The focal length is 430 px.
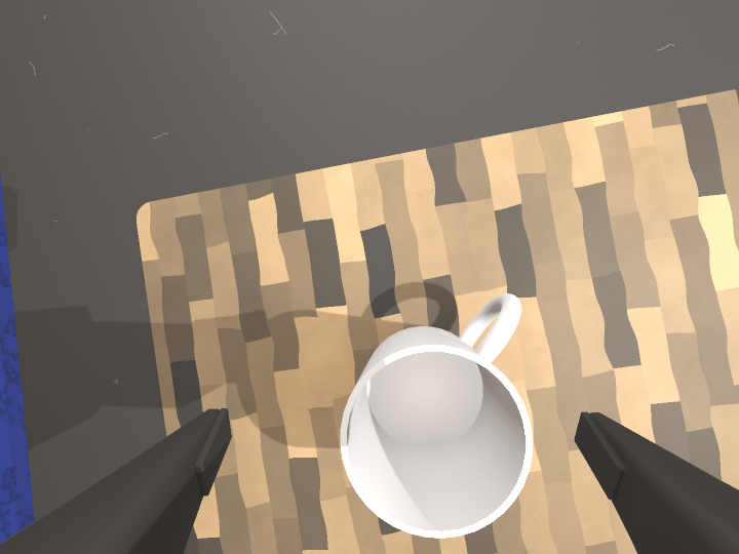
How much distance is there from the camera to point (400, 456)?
0.267 meters

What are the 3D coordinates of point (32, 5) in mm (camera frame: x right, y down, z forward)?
(-259, -209, 332)

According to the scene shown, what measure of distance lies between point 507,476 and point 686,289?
7.42 inches

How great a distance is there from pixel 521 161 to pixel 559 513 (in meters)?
0.237

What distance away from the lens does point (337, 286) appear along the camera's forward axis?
0.304 m

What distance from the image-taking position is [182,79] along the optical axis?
0.320 meters

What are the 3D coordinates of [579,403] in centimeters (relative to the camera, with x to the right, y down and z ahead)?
(14.0, 8.4, 28.8)

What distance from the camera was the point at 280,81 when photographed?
0.314 m

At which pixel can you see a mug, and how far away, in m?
(439,428), 0.291 m

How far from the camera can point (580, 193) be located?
29.3cm

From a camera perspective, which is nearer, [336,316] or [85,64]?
[336,316]

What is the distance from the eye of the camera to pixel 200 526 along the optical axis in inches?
12.05

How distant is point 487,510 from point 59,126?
384 mm

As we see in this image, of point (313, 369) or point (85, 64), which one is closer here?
point (313, 369)

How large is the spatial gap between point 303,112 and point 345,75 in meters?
0.040

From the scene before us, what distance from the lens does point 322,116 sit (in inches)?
12.21

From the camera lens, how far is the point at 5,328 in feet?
4.005

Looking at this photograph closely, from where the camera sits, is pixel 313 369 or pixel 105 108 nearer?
pixel 313 369
